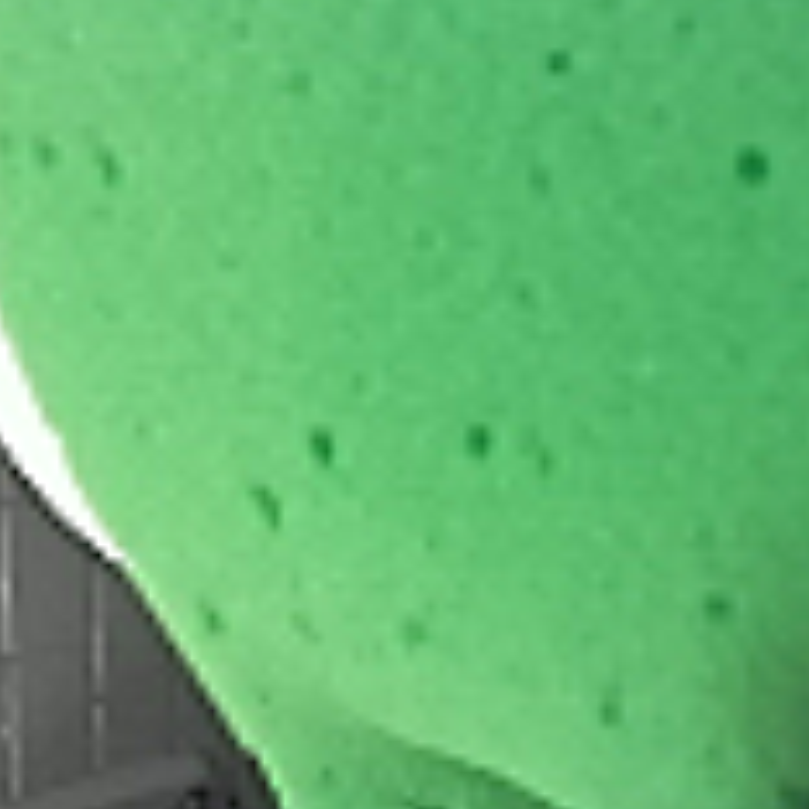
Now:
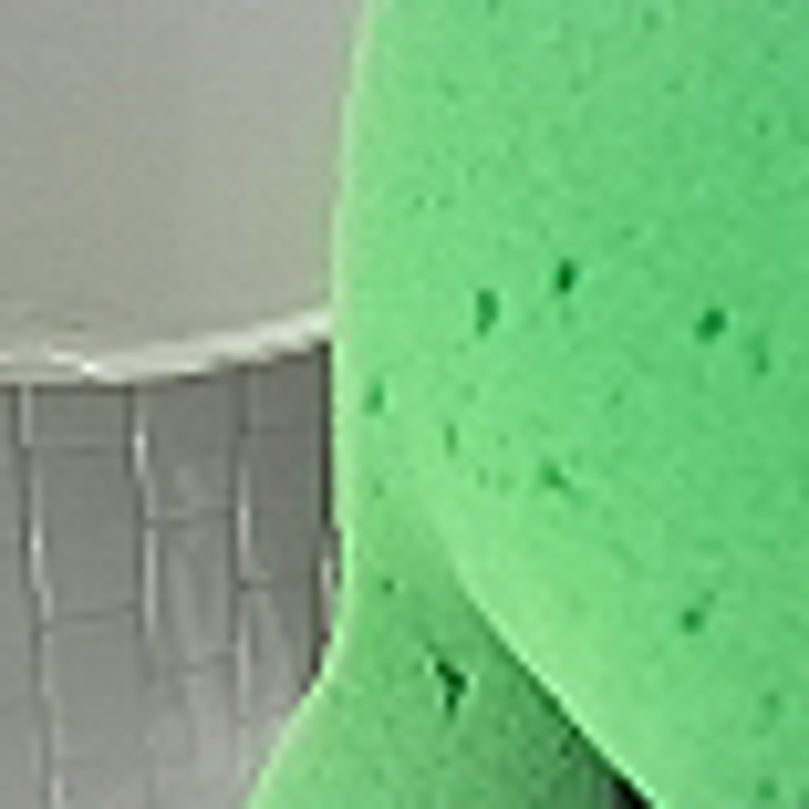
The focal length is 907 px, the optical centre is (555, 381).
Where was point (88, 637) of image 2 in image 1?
out of view
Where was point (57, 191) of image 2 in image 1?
out of view
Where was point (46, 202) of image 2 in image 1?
out of view
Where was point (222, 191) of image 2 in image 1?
out of view
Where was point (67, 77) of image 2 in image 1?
out of view
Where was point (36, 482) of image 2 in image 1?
out of view
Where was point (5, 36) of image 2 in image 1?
out of view
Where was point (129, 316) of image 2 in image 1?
out of view
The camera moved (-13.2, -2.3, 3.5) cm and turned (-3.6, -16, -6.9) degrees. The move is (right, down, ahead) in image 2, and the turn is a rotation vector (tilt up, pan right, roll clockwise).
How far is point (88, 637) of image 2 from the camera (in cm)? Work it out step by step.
Same point in image 1: out of view, so can't triangulate
Estimated depth ≈ 77.3 cm
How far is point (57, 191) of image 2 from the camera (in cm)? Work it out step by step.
Same point in image 1: out of view, so can't triangulate
Estimated depth ≈ 39.1 cm
